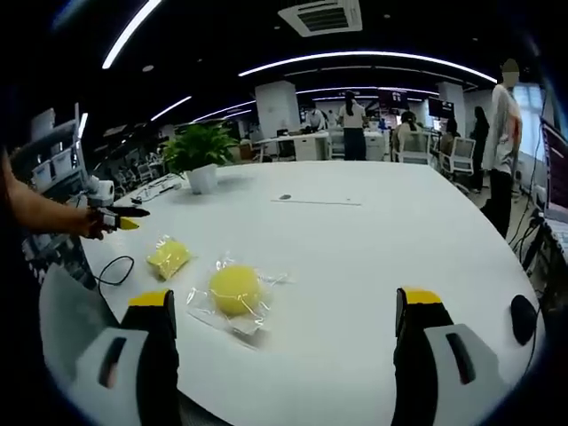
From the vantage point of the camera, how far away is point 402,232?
0.365 meters

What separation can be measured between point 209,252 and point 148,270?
174 millimetres

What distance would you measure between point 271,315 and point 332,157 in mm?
3265

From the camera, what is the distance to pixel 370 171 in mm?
813

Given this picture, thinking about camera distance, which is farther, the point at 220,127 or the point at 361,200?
the point at 220,127

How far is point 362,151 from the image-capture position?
251.0cm

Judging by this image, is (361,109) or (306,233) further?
(361,109)

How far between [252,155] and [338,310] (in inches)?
205.55

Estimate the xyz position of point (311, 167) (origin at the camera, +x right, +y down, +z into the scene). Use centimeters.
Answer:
(14.1, -22.9, 98.8)

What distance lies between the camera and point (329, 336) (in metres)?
0.197

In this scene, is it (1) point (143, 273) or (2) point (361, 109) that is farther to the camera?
(2) point (361, 109)

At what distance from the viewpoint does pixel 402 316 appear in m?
0.071

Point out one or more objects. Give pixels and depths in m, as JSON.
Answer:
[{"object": "white table", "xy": [372, 240], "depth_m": 0.366}, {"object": "squarer silicone block", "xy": [167, 256], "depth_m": 0.332}, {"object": "round silicone block", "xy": [234, 289], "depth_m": 0.246}]

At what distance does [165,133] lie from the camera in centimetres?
497.2

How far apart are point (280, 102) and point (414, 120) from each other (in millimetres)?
3873

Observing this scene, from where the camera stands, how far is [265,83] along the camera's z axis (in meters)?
4.595

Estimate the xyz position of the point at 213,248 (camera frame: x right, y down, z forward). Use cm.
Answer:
(-17.2, 9.3, 41.3)

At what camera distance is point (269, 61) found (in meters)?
3.188
